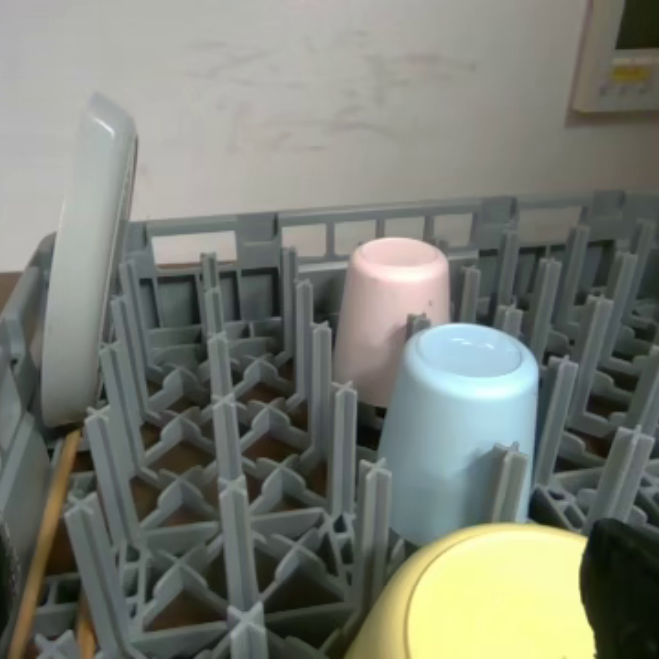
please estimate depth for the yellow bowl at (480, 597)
6.8 inches
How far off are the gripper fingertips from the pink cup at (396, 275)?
9.7 inches
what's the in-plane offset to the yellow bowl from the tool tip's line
2.1 inches right, 2.8 inches down
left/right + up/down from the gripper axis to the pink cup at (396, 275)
2.1 inches right, 1.5 inches down
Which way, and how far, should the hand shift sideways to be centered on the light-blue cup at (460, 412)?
2.6 inches right
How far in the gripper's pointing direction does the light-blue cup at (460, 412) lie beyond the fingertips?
5.1 inches
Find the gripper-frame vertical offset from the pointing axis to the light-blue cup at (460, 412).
2.3 inches down
